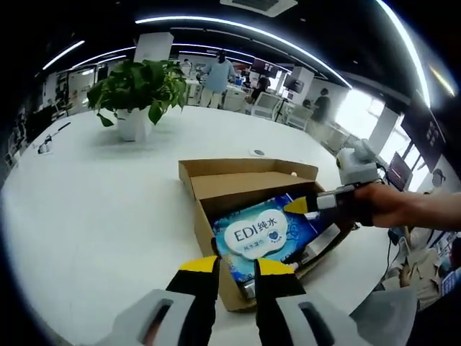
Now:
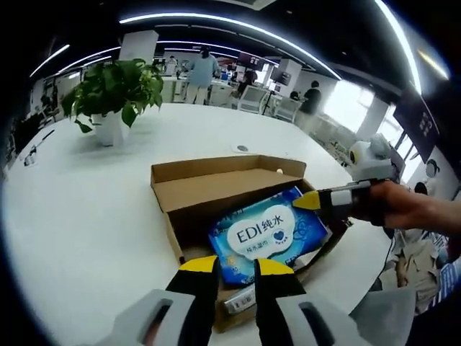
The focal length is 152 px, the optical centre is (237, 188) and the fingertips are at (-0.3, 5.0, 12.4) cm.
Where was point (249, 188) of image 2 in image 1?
[268, 186]
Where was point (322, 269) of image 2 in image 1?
[325, 269]
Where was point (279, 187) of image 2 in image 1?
[293, 186]
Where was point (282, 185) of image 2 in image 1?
[297, 185]
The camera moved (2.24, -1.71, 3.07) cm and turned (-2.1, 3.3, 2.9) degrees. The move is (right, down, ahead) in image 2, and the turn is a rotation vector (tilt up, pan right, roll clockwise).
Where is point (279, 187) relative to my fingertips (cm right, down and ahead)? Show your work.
Same point in image 1: (293, 186)
Lens distortion: small
Corrected for the turn = (293, 186) rotated by (2.1, -3.3, -2.9) degrees = (283, 178)
Disparity in y = 178 - 187 = -9 px, too small to triangulate
Depth by eye ≈ 28.1 cm
Right of the camera = (x - centre x) * depth / focal length = (279 - 237) * 28.1 / 152 = 7.8 cm
Down from the camera = (y - centre y) * depth / focal length = (187 - 188) * 28.1 / 152 = -0.2 cm
From the fingertips = (right, down, depth) - fingertips = (7.8, -0.2, 28.1) - (-0.3, 5.0, 12.4) = (8.1, -5.2, 15.7) cm
Is that point where the fingertips would close? no
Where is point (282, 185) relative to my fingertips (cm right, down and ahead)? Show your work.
Same point in image 1: (297, 185)
Lens distortion: small
Corrected for the turn = (297, 185) rotated by (2.1, -3.3, -2.9) degrees = (287, 177)
Disparity in y = 177 - 185 = -8 px, too small to triangulate
Depth by eye ≈ 28.7 cm
Right of the camera ≈ 8.8 cm
Down from the camera ≈ -0.5 cm
From the fingertips = (right, down, depth) - fingertips = (8.8, -0.5, 28.7) - (-0.3, 5.0, 12.4) = (9.1, -5.5, 16.3) cm
Is that point where the fingertips would close? no
